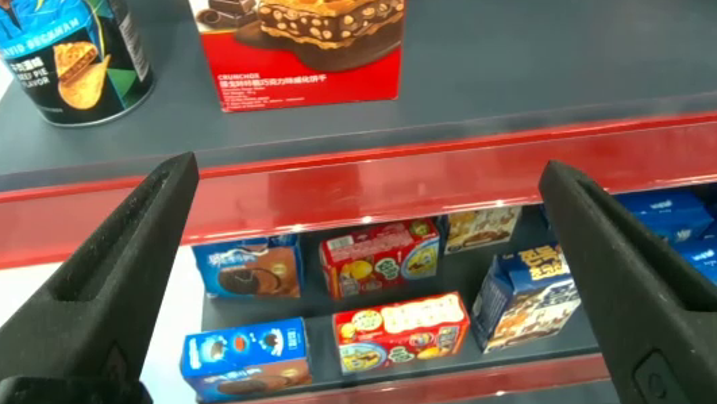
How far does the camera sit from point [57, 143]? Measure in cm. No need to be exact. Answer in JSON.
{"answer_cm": 21}

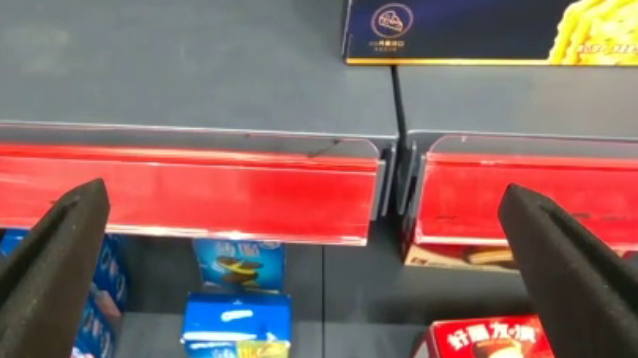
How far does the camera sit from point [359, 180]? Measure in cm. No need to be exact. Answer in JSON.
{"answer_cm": 21}

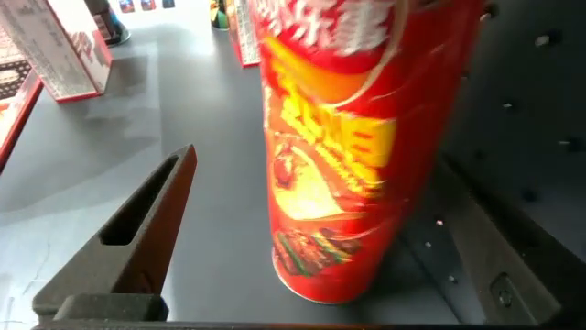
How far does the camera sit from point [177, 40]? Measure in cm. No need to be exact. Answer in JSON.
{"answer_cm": 46}

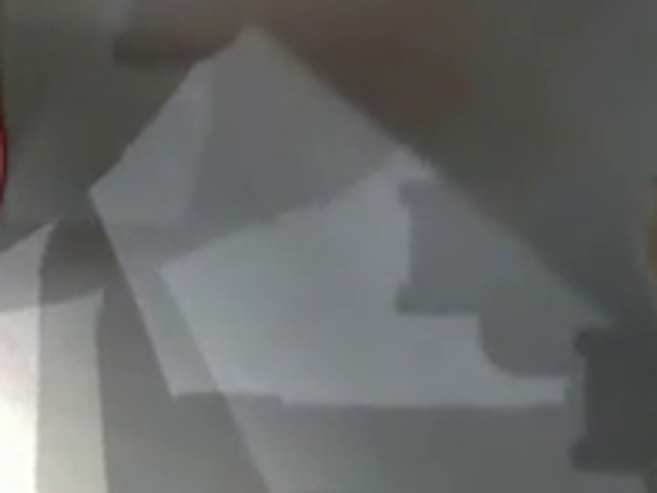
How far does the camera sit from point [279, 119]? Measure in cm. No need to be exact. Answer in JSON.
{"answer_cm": 22}

